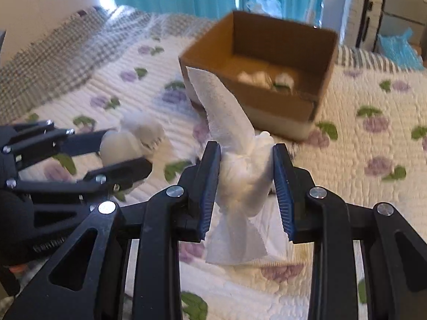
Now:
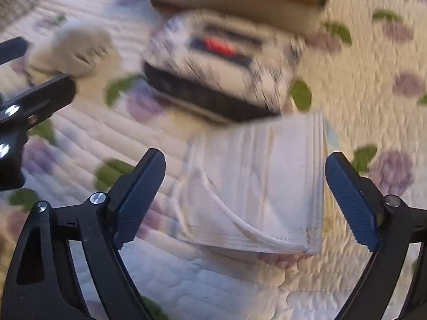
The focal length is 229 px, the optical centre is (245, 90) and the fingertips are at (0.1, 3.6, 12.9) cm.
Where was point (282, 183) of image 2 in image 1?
[277, 229]
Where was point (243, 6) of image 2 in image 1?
[258, 119]
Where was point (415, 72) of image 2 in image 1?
[385, 155]
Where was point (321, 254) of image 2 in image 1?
[302, 275]
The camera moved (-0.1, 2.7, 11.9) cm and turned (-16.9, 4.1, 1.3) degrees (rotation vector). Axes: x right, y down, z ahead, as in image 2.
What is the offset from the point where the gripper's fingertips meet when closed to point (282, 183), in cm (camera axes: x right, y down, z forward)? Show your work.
In image 1: (277, 229)
Lens distortion: too large to triangulate
Depth ≈ 11.3 cm
Right of the camera ≈ 1.9 cm
Down from the camera ≈ 5.0 cm
Offset = (right, down, depth) - fingertips = (1.9, 5.0, 11.3) - (0.1, 3.6, 12.9) = (1.8, 1.4, -1.6) cm
Between the fingers? yes
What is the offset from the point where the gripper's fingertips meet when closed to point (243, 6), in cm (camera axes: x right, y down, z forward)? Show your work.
In image 1: (258, 119)
Lens distortion: too large to triangulate
Depth ≈ 21.5 cm
Right of the camera ≈ -0.2 cm
Down from the camera ≈ -8.3 cm
Offset = (right, down, depth) - fingertips = (-0.2, -8.3, 21.5) - (0.1, 3.6, 12.9) = (-0.3, -11.9, 8.6) cm
Between the fingers? no
